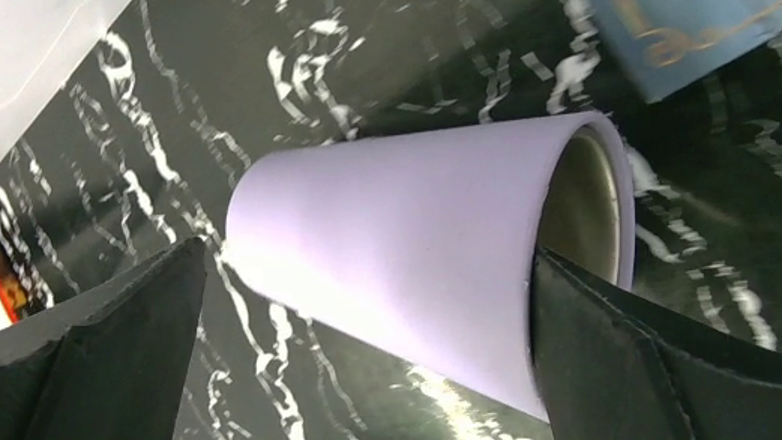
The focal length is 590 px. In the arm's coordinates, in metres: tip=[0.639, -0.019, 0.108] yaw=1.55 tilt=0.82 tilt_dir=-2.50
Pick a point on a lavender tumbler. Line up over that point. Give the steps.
Lavender tumbler: pixel (397, 239)
Going straight down, the gripper lands at: (374, 244)
Offset right in the picture ≈ 0.007 m
Offset up in the picture ≈ 0.002 m
Picture right, in the arm's axes = (cos(yaw), sin(yaw)) = (cos(1.55), sin(1.55)) = (0.021, 1.000)
Picture up, in the arm's axes = (-sin(yaw), cos(yaw)) = (-1.000, 0.021)
Move = offset right · picture right + offset up · picture up = 0.007 · (0.021, 1.000) + 0.002 · (-1.000, 0.021) = (-0.002, 0.007) m
Target = tip + move = (0.639, -0.019) + (-0.002, 0.007) = (0.637, -0.012) m
Distance to move = √((-0.002)² + 0.007²) = 0.007 m
Lined up before moving (within 0.02 m)? 0.007 < 0.02, so yes
